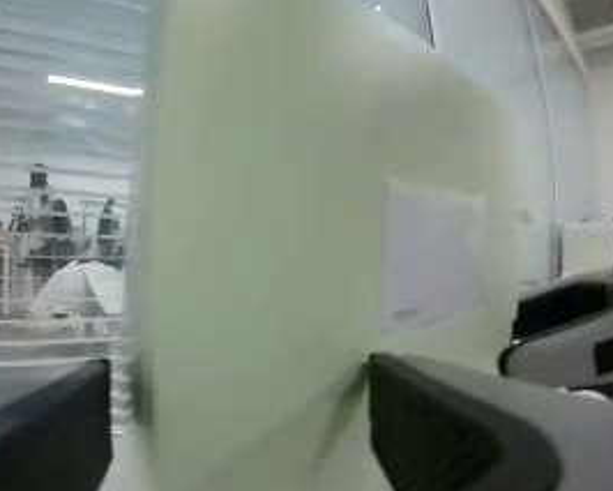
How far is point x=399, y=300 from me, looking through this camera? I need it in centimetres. That's 11.2 centimetres.
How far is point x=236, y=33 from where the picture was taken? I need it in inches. Roughly 2.8 inches.
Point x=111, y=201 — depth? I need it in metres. Depth: 0.322 metres.
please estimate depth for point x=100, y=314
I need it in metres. Looks like 0.322 metres.
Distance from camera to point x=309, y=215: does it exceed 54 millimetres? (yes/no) yes
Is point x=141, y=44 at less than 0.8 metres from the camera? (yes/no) yes
